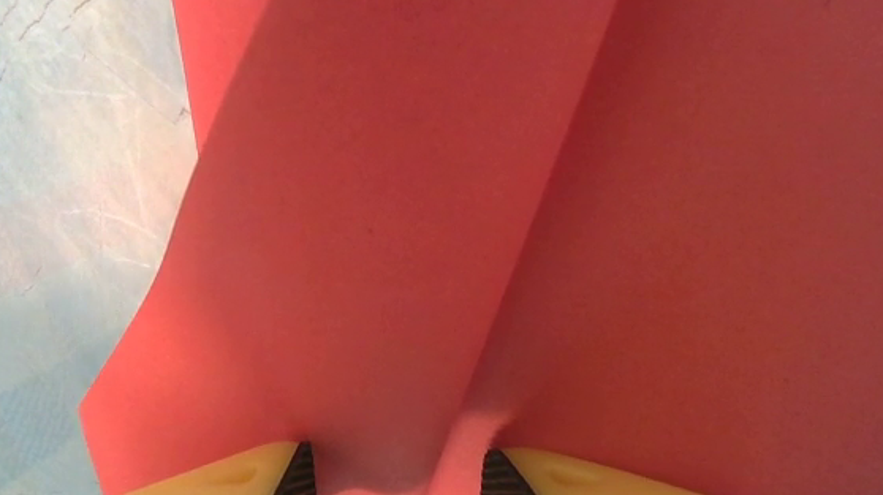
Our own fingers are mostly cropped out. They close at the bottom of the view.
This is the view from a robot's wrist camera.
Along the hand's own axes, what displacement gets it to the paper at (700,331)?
1.3 inches right, 1.3 inches up and 0.4 inches back

